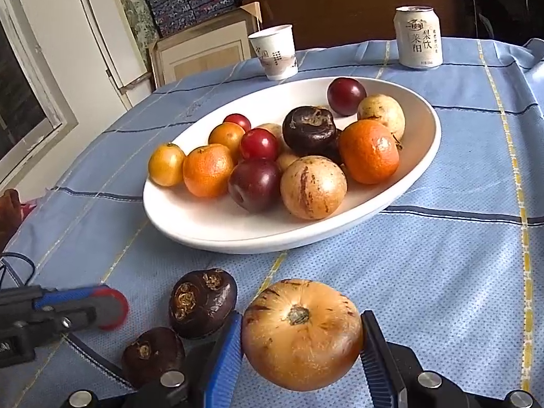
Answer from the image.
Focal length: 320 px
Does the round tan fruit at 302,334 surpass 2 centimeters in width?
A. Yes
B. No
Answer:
A. Yes
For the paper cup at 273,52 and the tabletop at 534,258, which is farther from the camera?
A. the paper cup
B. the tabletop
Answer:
A. the paper cup
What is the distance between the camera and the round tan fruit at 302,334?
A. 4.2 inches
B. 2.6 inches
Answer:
A. 4.2 inches
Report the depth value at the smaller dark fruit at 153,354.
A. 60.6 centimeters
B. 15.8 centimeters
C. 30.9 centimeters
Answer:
B. 15.8 centimeters
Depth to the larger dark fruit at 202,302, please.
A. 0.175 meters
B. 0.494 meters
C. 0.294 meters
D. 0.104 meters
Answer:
A. 0.175 meters
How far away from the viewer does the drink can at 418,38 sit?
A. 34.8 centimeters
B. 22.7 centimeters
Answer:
A. 34.8 centimeters
